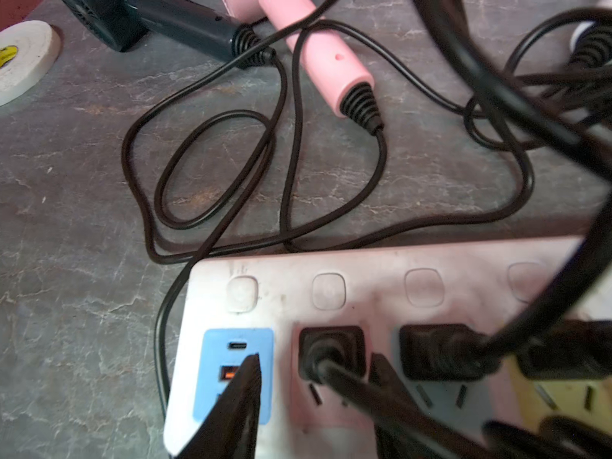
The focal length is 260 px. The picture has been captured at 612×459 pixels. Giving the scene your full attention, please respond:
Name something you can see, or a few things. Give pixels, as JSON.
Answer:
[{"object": "seated black plug", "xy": [330, 345]}]

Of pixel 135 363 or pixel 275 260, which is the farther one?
pixel 135 363

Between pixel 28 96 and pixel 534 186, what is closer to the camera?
pixel 534 186

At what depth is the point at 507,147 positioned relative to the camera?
6.04 inches

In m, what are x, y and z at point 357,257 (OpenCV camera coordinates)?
(0.024, 0.012, 0.121)

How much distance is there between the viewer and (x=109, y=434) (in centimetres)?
14.4

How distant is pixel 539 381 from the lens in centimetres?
9.2

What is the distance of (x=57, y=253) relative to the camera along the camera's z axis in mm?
196

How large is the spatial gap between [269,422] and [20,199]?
0.272 m

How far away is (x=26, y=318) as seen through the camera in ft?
0.594

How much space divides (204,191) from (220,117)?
62 millimetres

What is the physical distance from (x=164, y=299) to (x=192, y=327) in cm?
4.9

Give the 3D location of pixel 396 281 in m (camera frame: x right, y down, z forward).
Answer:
(0.040, 0.022, 0.113)

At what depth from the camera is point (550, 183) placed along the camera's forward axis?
0.143 meters

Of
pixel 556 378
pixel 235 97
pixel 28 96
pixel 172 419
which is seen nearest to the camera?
pixel 556 378

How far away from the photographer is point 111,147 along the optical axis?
226 mm

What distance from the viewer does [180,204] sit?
0.622ft

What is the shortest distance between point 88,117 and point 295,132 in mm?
208
